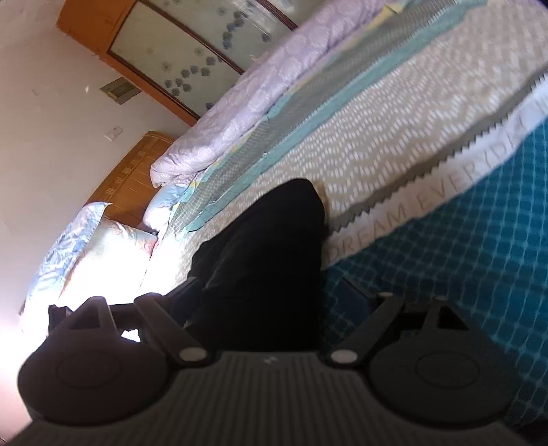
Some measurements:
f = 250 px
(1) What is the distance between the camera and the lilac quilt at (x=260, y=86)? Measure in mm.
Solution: I'd say 910 millimetres.
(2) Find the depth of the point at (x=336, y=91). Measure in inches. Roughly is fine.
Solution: Its depth is about 19 inches.
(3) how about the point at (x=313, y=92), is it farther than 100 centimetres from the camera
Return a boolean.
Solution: False
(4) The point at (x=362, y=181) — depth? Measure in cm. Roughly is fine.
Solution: It's roughly 28 centimetres from the lens.
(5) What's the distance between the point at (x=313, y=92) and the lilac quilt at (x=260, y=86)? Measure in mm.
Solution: Just about 390 millimetres.
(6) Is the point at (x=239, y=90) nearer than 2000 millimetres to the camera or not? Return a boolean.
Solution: True
